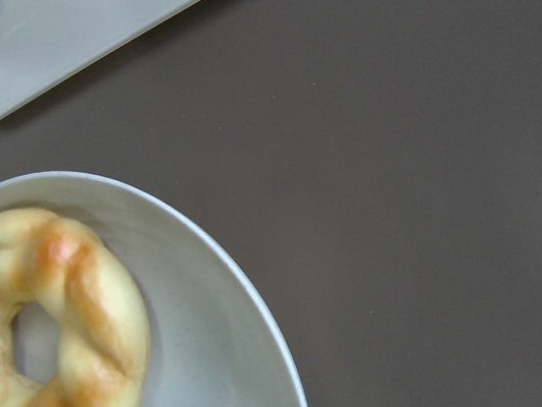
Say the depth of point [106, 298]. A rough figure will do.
Roughly 17 cm.
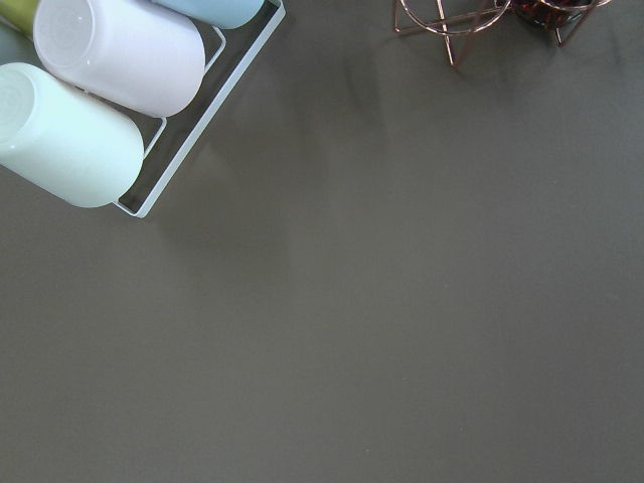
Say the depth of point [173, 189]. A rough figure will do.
Roughly 42 cm.
